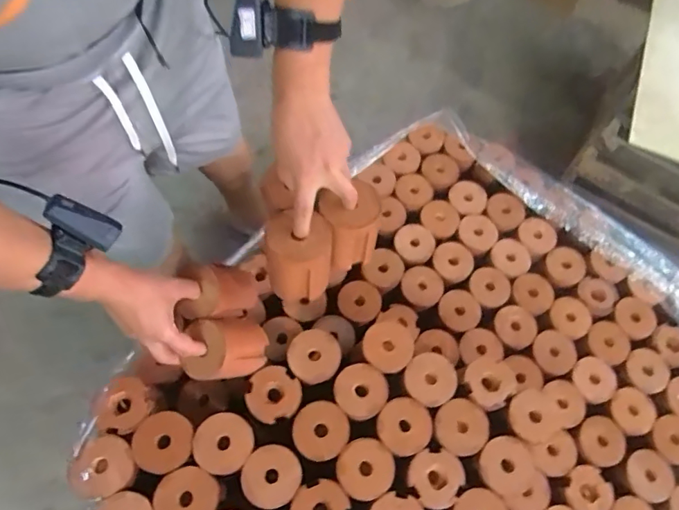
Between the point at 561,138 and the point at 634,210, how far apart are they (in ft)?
1.23

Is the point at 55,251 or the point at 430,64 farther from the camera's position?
the point at 430,64

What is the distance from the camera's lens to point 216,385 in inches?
30.05

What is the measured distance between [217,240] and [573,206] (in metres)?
0.82

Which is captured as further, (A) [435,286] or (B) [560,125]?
(B) [560,125]

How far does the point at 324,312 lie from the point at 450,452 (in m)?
0.32

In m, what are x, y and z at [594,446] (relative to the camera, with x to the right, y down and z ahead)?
(0.416, 0.313, 0.751)

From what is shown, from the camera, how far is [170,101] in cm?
69.3

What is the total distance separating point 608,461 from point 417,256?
0.46 meters

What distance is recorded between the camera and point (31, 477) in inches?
40.68

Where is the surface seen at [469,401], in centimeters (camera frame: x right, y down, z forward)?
(19.2, 21.6, 68.8)

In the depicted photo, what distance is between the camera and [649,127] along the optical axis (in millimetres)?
1021

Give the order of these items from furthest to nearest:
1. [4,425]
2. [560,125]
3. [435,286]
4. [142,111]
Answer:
[560,125] → [4,425] → [435,286] → [142,111]

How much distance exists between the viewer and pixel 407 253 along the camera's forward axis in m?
0.88

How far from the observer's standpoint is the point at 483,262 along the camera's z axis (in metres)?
0.89

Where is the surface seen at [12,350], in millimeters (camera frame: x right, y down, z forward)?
(-779, 231, 1172)

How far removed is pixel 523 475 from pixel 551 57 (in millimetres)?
1403

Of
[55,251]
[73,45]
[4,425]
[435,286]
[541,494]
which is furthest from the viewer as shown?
[4,425]

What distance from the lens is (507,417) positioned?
682mm

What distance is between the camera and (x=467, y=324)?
82.9 cm

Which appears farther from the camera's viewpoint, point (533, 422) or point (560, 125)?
point (560, 125)

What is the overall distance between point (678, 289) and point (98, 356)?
46.55 inches

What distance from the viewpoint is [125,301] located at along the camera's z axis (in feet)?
1.81
